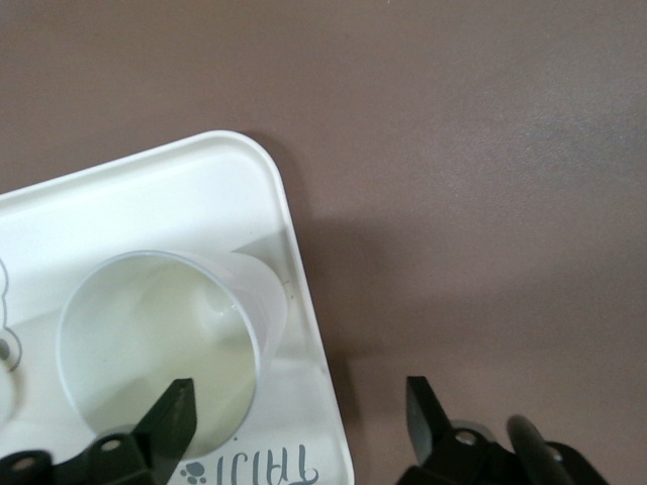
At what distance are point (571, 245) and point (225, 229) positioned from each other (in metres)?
0.177

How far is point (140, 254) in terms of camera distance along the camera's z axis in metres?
0.138

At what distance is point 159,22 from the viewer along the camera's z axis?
8.38 inches

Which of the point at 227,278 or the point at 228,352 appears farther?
the point at 228,352

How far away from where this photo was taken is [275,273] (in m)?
0.211

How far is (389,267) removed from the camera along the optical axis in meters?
0.206

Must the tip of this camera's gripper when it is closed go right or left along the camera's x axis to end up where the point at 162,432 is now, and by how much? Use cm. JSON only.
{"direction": "left", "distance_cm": 4.0}

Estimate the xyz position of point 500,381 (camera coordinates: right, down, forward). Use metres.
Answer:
(0.091, 0.071, 0.202)

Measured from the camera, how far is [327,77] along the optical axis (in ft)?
0.664

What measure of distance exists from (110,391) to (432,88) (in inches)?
7.95

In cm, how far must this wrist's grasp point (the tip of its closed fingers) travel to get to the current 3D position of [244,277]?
5.2

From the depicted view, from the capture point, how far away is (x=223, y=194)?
8.30 inches

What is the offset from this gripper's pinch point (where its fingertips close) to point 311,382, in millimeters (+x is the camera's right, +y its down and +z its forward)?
(3, 16, 50)

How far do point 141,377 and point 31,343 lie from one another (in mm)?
119

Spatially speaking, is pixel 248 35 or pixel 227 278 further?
pixel 248 35

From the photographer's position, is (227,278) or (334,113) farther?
(334,113)

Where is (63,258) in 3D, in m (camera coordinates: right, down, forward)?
(-0.156, 0.008, 0.231)

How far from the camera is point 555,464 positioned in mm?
92

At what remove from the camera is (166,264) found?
17.9cm

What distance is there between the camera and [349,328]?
0.212 meters

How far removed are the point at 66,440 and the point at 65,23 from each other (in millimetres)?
249

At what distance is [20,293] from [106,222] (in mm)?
76

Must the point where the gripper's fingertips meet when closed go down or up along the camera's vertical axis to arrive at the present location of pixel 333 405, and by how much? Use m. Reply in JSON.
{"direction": "down", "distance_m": 0.028}

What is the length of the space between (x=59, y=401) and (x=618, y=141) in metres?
0.343

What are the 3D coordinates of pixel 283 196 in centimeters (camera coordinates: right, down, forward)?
(-2.2, -2.5, 20.4)
